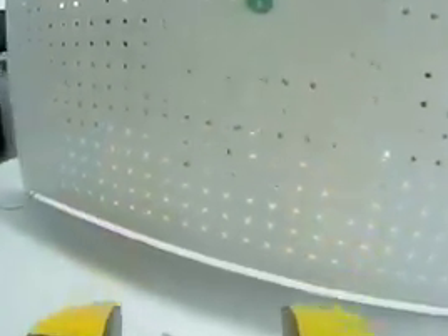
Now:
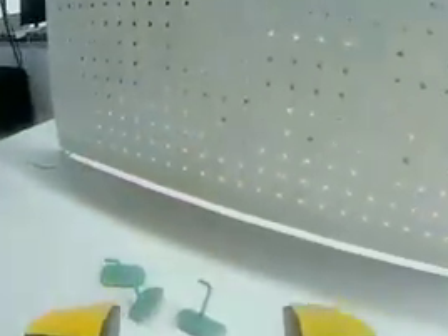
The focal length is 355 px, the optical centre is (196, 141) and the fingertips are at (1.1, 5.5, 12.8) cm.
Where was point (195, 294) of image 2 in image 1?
out of view
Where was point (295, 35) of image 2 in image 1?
[258, 74]
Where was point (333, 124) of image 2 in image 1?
[302, 165]
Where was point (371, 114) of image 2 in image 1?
[341, 153]
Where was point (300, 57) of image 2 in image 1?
[265, 96]
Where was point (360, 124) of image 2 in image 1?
[329, 164]
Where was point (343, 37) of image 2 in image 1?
[309, 75]
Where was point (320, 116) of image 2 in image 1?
[288, 156]
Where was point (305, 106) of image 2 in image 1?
[272, 146]
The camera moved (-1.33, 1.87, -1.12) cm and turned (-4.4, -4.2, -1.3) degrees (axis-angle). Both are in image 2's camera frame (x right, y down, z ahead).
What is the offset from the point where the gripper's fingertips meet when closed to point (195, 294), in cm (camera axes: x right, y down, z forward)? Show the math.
Same point in image 1: out of view, so can't triangulate
Depth by eye ≈ 32.2 cm
Right of the camera ≈ -0.1 cm
Down from the camera ≈ 14.9 cm
Offset = (right, down, depth) - fingertips = (-0.1, 14.9, 32.2) - (1.1, 5.5, 12.8) = (-1.2, 9.4, 19.4) cm
Would closing now pinch that exact spot? no
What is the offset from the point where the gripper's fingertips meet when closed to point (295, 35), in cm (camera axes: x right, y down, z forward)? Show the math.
Same point in image 1: (258, 74)
Lens distortion: too large to triangulate
Depth by eye ≈ 32.7 cm
Right of the camera ≈ 9.6 cm
Down from the camera ≈ -10.3 cm
Offset = (right, down, depth) - fingertips = (9.6, -10.3, 32.7) - (1.1, 5.5, 12.8) = (8.5, -15.8, 19.9) cm
Would closing now pinch that exact spot? no
